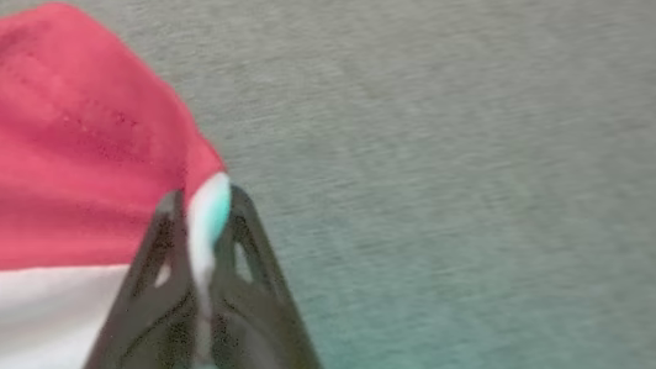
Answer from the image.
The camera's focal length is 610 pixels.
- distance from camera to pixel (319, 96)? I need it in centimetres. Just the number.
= 16.1
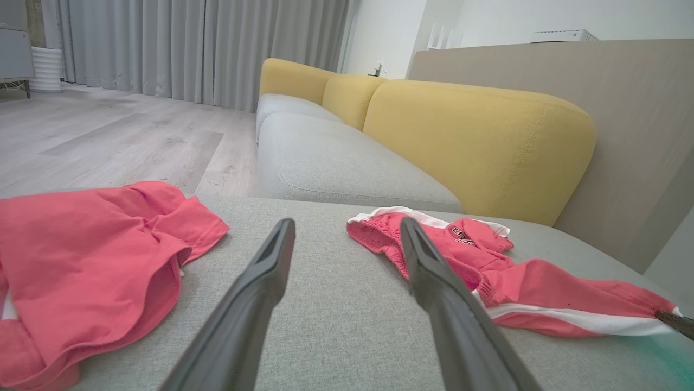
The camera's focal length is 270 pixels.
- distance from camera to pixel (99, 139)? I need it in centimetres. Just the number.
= 147.4
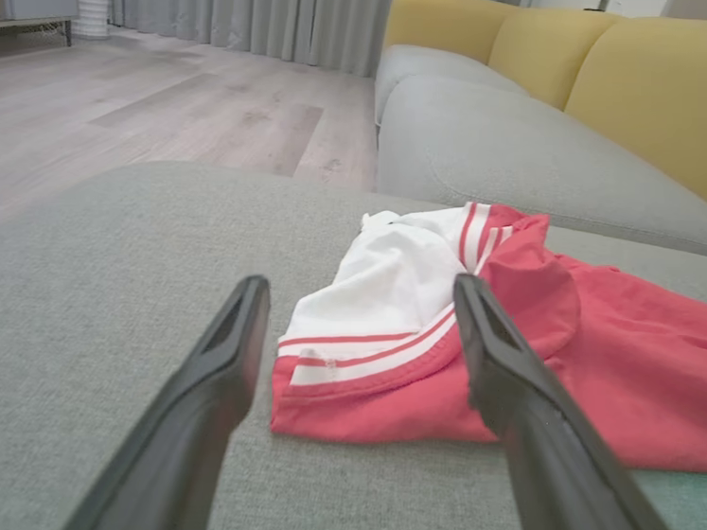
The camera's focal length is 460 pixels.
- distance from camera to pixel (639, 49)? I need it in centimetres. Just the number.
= 121.6
